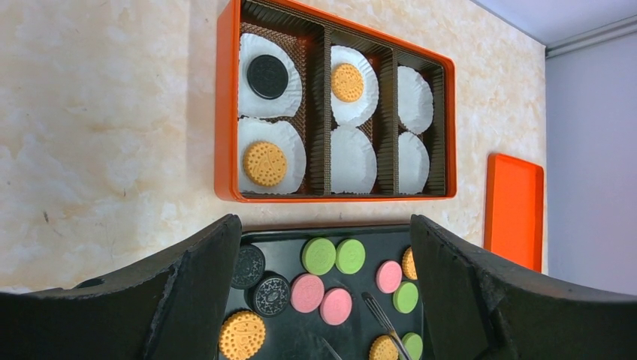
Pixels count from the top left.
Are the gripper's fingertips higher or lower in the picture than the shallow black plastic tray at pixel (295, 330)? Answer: Higher.
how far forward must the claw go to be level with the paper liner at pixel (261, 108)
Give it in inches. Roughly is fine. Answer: 8 in.
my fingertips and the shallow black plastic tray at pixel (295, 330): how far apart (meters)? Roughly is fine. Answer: 0.28 m.
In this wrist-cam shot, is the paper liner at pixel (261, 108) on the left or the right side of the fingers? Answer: Left.
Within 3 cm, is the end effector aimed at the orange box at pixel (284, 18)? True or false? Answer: False.
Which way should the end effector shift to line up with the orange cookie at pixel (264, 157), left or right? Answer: Left.
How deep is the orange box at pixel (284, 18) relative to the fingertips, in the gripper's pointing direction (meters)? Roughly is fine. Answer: 0.27 m.
